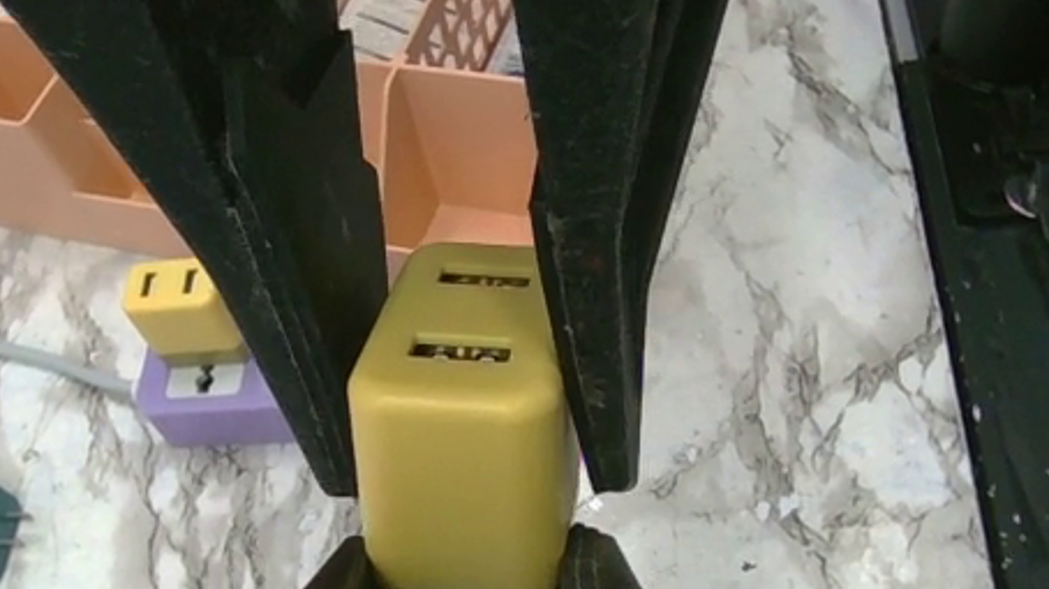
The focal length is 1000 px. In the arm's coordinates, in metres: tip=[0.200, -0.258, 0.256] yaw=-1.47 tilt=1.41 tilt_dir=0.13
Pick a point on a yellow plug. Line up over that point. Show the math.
Yellow plug: at (463, 440)
Going straight down, the gripper lands at: (475, 559)
Gap right in the image ≈ 0.006 m
Gap up in the image ≈ 0.000 m
Image right, in the arm's axes = (cos(yaw), sin(yaw)) = (cos(-1.47), sin(-1.47)) = (0.101, -0.995)
Image up, in the arm's axes = (-sin(yaw), cos(yaw)) = (0.995, 0.101)
Move = gap right × image right + gap up × image up = 0.006 × (0.101, -0.995) + 0.000 × (0.995, 0.101) = (0.001, -0.006) m
New position = tip + move = (0.200, -0.258) + (0.001, -0.006) = (0.201, -0.264) m
Distance to move = √(0.001² + (-0.006)²) = 0.006 m
Lined up to begin with (within 0.02 m)? 0.006 < 0.02, so yes
